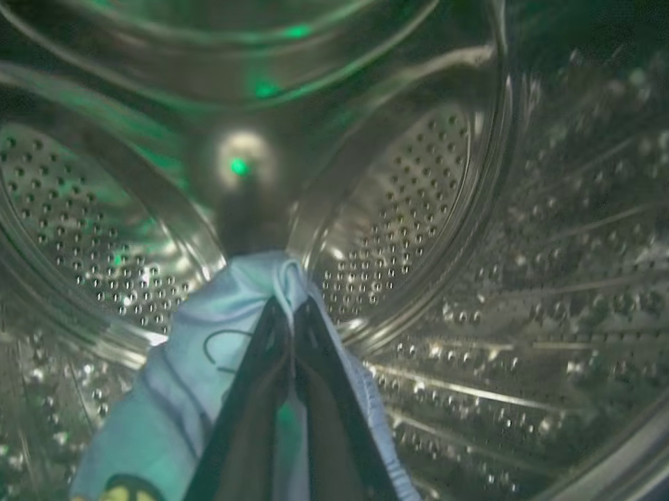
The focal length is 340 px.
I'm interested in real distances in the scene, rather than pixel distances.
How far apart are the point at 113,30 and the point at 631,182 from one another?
0.39 m

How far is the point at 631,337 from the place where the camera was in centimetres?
22.7

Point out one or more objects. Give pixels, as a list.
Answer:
- light-blue clothes (182, 389)

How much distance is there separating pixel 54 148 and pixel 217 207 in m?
0.15

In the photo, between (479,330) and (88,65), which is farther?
(479,330)

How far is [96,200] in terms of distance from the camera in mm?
310

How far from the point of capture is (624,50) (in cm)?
23.5

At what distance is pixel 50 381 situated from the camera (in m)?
0.28

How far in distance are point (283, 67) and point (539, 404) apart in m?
0.33

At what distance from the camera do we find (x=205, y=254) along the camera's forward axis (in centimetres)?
33.8

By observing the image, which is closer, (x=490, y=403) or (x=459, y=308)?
(x=490, y=403)

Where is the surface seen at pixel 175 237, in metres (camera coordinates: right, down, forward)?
(-0.160, -0.013, 0.331)

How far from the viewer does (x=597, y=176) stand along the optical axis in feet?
0.87

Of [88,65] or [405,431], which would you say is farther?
[405,431]

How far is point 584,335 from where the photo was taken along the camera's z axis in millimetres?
253

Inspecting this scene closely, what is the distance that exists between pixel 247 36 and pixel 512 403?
1.164 feet

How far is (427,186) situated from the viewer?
1.231 ft

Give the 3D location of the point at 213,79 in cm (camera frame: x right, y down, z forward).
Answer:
(-9.9, -14.0, 27.6)
